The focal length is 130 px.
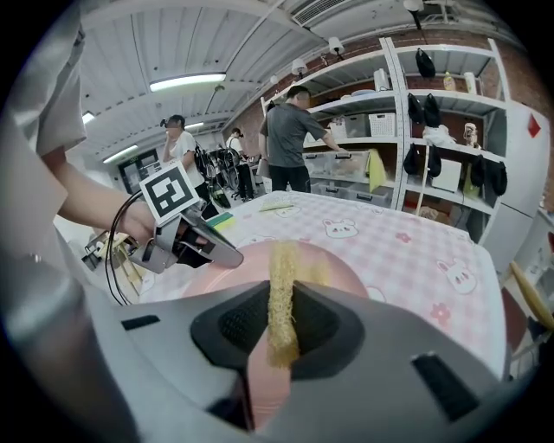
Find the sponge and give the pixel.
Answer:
[281,298]

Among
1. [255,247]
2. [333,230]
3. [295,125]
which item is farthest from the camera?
[295,125]

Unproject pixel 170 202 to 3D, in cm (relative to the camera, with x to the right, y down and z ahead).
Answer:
(-14.1, -2.0, 13.6)

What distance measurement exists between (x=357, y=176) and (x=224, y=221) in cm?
132.8

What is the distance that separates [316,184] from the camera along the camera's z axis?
174.3 cm

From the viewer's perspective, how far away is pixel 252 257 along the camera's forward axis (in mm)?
230

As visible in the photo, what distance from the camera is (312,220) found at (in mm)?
345

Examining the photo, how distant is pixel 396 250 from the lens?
196mm

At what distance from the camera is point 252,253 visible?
23.2 cm

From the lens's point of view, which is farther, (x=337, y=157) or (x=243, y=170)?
(x=243, y=170)

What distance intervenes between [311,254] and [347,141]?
58.14 inches

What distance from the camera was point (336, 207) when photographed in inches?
15.26

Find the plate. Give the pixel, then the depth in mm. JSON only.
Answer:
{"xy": [333, 272], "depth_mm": 166}

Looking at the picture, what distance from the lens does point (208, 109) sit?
3036mm

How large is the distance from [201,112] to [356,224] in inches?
198.26

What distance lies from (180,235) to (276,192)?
49.9cm

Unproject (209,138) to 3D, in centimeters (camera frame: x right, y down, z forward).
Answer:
(-309.5, -338.9, 469.7)

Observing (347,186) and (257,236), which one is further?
(347,186)

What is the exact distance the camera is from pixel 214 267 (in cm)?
20.3

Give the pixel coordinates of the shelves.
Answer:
(392,95)
